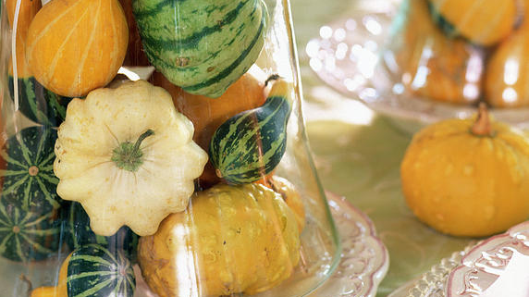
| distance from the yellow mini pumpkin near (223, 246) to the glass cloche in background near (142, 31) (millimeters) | 127 |
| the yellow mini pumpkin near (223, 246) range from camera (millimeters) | 902 |
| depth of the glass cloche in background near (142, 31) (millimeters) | 901 |
